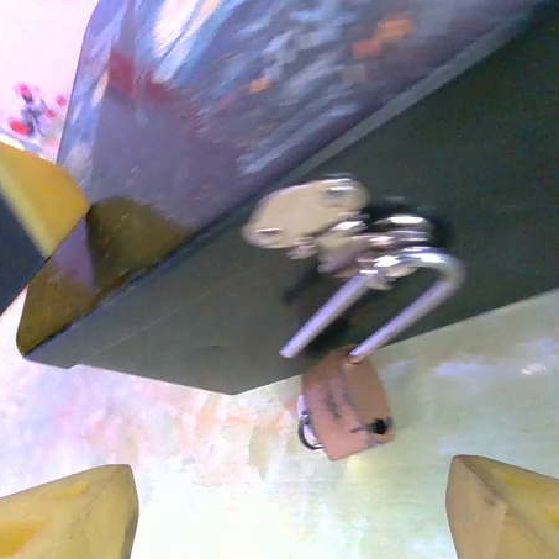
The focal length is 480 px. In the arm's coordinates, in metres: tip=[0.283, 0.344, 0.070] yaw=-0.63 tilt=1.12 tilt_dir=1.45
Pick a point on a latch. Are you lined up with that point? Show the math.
Latch: at (316, 219)
Spot straight below the gripper: (448, 497)
Offset right in the picture ~ 0.024 m, after correcting for the viewing angle (in raw pixels, the point is left of the landing spot)
Offset up in the picture ~ 0.041 m
Picture right, in the arm's axes = (cos(yaw), sin(yaw)) = (cos(-0.63), sin(-0.63)) = (0.808, -0.589)
Picture up, in the arm's axes = (-sin(yaw), cos(yaw)) = (0.589, 0.808)
Move = offset right * picture right + offset up * picture up = 0.024 * (0.808, -0.589) + 0.041 * (0.589, 0.808) = (0.044, 0.019) m
Goal = tip + move = (0.283, 0.344) + (0.044, 0.019) = (0.327, 0.363) m
Length of the move = sqrt(0.044**2 + 0.019**2) = 0.048 m
Lined up (within 0.02 m)? 0.048 >= 0.02, so no
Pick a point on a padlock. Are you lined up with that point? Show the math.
Padlock: at (346, 404)
Spot straight below the gripper: (448, 497)
Offset right in the picture ~ -0.016 m
Offset up in the picture ~ 0.025 m
Picture right, in the arm's axes = (cos(yaw), sin(yaw)) = (cos(-0.63), sin(-0.63)) = (0.808, -0.589)
Picture up, in the arm's axes = (-sin(yaw), cos(yaw)) = (0.589, 0.808)
Move = offset right * picture right + offset up * picture up = -0.016 * (0.808, -0.589) + 0.025 * (0.589, 0.808) = (0.002, 0.030) m
Goal = tip + move = (0.283, 0.344) + (0.002, 0.030) = (0.285, 0.374) m
Length of the move = sqrt(0.002**2 + 0.030**2) = 0.030 m
Lined up (within 0.02 m)? 0.030 >= 0.02, so no
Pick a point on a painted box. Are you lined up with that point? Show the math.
Painted box: at (253, 100)
Spot straight below the gripper: (448, 497)
Offset right in the picture ~ 0.019 m, after correcting for the viewing angle (in raw pixels, the point is left of the landing spot)
Offset up in the picture ~ 0.067 m
Picture right, in the arm's axes = (cos(yaw), sin(yaw)) = (cos(-0.63), sin(-0.63)) = (0.808, -0.589)
Picture up, in the arm's axes = (-sin(yaw), cos(yaw)) = (0.589, 0.808)
Move = offset right * picture right + offset up * picture up = 0.019 * (0.808, -0.589) + 0.067 * (0.589, 0.808) = (0.055, 0.043) m
Goal = tip + move = (0.283, 0.344) + (0.055, 0.043) = (0.338, 0.387) m
Length of the move = sqrt(0.055**2 + 0.043**2) = 0.070 m
Lined up (within 0.02 m)? 0.070 >= 0.02, so no
